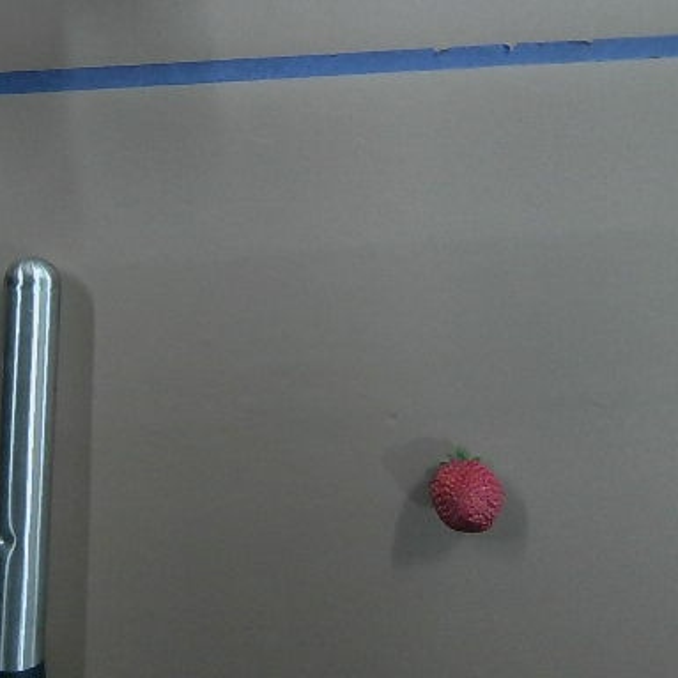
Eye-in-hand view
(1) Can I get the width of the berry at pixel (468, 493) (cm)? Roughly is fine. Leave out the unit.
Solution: 3
